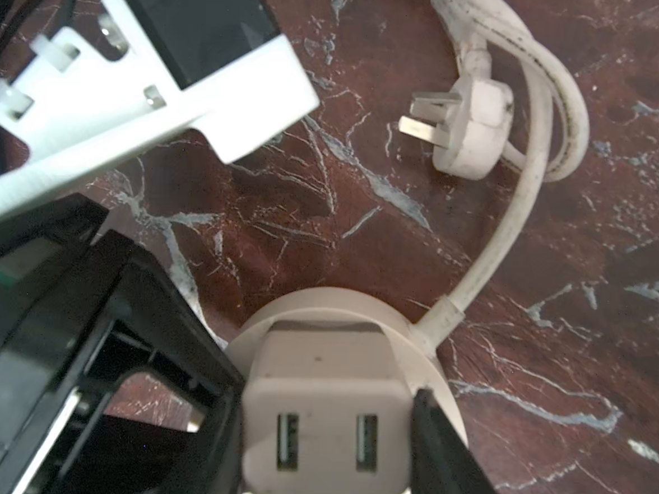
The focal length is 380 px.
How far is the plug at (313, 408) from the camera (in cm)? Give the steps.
True size ~ 3.8 cm
Opposite edges: (242, 407), (410, 411)
Apparent size = sqrt((410 - 242)**2 + (411 - 407)**2) = 168 px
Distance = focal length * true size / apparent size = 380 * 3.8 / 168 = 8.6 cm
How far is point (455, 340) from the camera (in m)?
0.160
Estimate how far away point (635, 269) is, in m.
0.152
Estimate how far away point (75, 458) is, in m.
0.104
